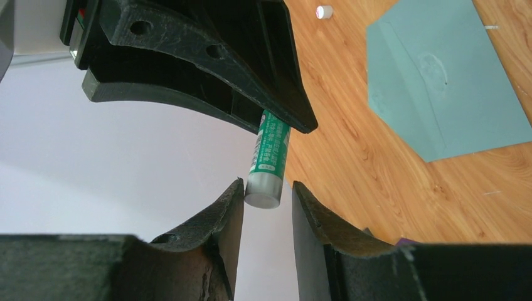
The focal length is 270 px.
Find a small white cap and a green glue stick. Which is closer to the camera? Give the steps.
Small white cap: at (322, 12), depth ≈ 45.7 cm
Green glue stick: at (266, 172), depth ≈ 14.4 cm
Comparison: 14.4 < 45.7
Closer: green glue stick
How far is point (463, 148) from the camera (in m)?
0.347
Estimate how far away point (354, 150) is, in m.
0.525
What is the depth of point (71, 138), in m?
0.702
